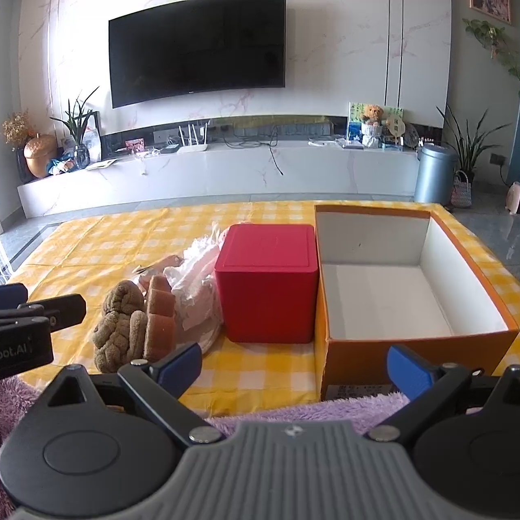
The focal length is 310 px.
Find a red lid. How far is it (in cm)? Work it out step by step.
Location: (251, 246)
Edges: (222, 247), (316, 248)
Size in the image = sqrt((316 - 222)**2 + (248 - 247)**2) = 94 px
Real size ~ 11.5 cm
Distance = focal length * real size / size in the image = 310 * 11.5 / 94 = 37.9 cm
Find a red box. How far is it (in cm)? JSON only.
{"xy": [267, 265], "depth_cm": 33.6}
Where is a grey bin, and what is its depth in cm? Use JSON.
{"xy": [434, 182], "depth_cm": 167.1}
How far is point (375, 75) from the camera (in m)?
1.67
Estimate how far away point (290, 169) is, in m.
1.81
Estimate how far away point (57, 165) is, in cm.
165.6
